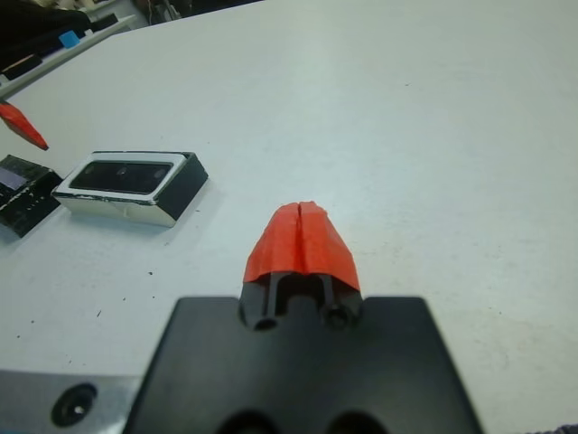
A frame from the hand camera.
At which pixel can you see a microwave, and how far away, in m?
not in view
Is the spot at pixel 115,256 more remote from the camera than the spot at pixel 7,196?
no
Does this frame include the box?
yes
